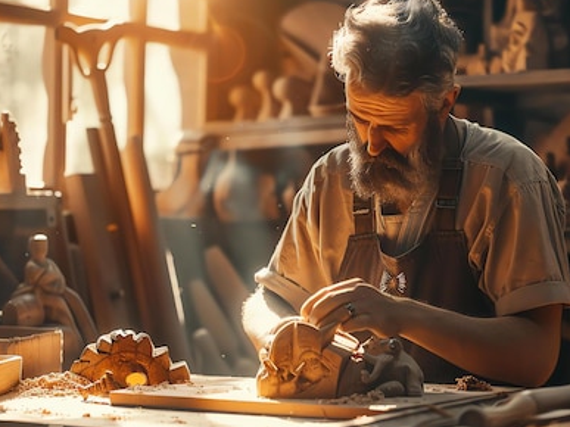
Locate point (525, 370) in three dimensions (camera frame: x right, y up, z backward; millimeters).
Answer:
(687, -449, -3786)

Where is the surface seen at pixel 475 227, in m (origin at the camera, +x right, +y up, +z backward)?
(0.58, -0.04, -4.02)

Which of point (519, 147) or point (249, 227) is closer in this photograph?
point (519, 147)

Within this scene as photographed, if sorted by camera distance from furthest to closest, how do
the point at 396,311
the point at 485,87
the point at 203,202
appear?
the point at 203,202 > the point at 485,87 > the point at 396,311

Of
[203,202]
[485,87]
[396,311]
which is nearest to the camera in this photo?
[396,311]

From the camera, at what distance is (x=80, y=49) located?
21.0 feet

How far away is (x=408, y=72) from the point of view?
3845mm

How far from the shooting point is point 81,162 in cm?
705

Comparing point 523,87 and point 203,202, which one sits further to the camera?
point 203,202

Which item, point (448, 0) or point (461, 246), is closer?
point (461, 246)

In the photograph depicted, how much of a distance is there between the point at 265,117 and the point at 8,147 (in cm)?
192

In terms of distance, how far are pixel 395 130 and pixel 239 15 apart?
4000 millimetres

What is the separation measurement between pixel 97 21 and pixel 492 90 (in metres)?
2.15

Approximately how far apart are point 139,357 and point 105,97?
3029 mm

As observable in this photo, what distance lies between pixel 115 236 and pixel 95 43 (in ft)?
3.20

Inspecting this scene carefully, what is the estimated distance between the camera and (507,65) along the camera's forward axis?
6.28 metres

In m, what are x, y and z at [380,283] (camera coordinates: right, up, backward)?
(0.30, -0.22, -4.13)

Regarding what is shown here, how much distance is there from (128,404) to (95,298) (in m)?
2.96

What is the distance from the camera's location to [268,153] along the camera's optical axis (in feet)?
24.6

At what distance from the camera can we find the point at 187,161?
762 cm

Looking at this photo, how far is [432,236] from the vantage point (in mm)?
4050

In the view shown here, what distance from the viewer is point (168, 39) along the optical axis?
7554 mm

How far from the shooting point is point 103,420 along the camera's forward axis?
3151 millimetres
